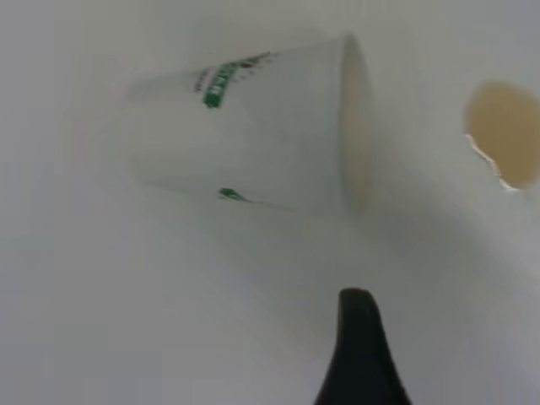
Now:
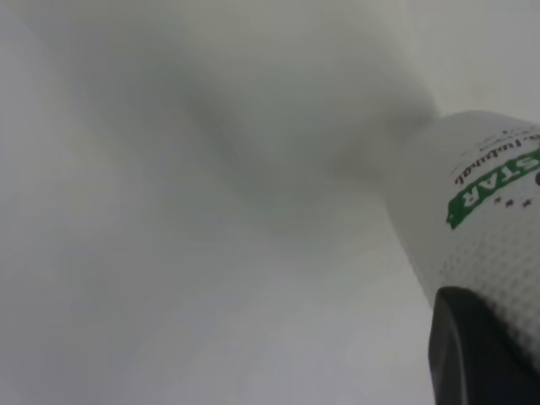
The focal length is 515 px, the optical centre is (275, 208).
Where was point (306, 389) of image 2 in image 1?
out of view
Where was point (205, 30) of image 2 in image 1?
[121, 185]
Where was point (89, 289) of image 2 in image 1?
[76, 381]
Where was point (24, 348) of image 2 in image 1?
out of view
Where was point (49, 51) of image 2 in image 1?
[32, 222]
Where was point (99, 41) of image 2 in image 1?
[59, 209]
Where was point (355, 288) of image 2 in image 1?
[273, 359]
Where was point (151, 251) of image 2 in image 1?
[112, 347]
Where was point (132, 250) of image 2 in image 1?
[99, 348]
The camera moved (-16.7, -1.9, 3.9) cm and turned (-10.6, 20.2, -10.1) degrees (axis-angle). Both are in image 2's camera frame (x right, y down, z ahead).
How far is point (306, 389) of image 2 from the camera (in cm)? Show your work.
Match in image 1: out of view, so can't triangulate
Estimated depth: about 27.7 cm
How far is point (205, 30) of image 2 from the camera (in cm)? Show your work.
Match in image 1: (121, 185)
Lens distortion: small
Corrected for the turn = (121, 185) rotated by (10.6, -20.2, 10.1) degrees = (-102, 20)
Disparity in x = -102 - 205 = -307 px
Pixels from centre = -102 - 275 = -377 px
Depth = (focal length * move right - pixels from centre * move ahead) / disparity = (515 * (-16.7) - (-377) * 3.9) / (-307) = (-8600.5 - (-1470.3)) / (-307) = -7130.2 / (-307) = 23.2 cm
